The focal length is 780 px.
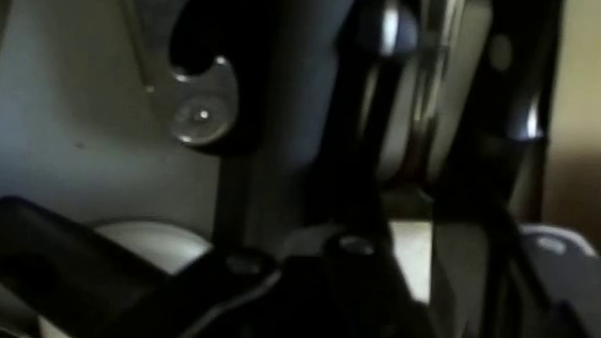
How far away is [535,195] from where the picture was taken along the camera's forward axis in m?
0.17

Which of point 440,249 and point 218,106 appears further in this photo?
point 440,249

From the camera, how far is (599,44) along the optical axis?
140 mm

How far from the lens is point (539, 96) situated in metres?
0.15

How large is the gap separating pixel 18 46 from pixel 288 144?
5.7 centimetres

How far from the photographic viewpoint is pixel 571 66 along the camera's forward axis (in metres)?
0.14

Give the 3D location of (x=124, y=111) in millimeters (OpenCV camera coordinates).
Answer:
(-37, -12, 163)

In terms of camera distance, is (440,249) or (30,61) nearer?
(30,61)

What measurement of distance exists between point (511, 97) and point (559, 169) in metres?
0.02

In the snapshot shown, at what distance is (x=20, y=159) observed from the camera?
16.9 centimetres

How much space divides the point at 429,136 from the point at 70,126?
7.6cm

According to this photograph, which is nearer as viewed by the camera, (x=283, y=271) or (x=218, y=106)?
(x=283, y=271)

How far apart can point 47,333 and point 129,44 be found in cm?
8.6

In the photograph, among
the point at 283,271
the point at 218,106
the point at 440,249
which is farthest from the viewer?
the point at 440,249

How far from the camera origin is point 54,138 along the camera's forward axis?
0.545 ft

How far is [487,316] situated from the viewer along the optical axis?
0.14 meters

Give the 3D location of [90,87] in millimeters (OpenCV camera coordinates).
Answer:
(-43, -17, 158)

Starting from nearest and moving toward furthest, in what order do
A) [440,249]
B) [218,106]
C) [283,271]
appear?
[283,271] < [218,106] < [440,249]

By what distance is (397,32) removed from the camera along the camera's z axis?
5.64 inches

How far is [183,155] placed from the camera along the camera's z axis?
6.86 inches

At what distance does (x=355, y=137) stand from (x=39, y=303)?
77mm

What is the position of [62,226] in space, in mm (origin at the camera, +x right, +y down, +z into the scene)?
(-50, 12, 163)

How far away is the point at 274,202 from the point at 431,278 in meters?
0.04
